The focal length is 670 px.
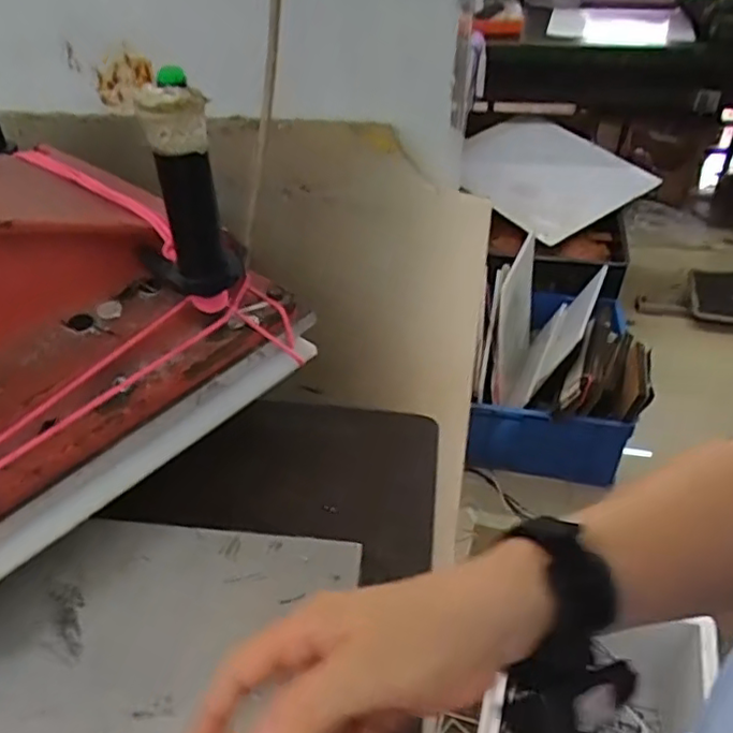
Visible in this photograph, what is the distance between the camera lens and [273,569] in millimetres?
446

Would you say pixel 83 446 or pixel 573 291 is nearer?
pixel 83 446

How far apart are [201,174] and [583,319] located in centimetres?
215.1

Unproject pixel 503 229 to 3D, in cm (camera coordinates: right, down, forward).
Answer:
(48.1, -48.5, 236.6)

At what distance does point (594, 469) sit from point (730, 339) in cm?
104.9

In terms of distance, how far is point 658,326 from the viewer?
2.613 m

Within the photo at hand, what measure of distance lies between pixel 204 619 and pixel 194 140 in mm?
290

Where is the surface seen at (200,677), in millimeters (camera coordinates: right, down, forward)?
(-97, 179, 394)

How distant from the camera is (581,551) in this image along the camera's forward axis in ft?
1.061

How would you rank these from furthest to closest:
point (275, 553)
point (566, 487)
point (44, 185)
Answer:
point (566, 487)
point (44, 185)
point (275, 553)

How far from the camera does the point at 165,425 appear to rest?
45.5 cm

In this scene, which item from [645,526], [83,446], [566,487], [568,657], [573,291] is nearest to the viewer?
[568,657]

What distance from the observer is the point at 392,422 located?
0.585 m

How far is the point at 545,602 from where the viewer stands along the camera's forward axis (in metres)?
0.314

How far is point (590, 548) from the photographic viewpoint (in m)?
0.327

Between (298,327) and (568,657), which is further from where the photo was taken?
(298,327)

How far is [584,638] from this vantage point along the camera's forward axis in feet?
1.066

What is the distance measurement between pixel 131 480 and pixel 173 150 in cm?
21.5

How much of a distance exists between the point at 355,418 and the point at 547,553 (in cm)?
28.7

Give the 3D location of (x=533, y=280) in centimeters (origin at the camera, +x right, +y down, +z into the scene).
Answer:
(54.2, -28.1, 220.5)

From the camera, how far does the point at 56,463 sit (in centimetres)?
39.8

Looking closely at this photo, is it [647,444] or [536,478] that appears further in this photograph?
[647,444]

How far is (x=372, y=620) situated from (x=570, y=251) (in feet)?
6.831
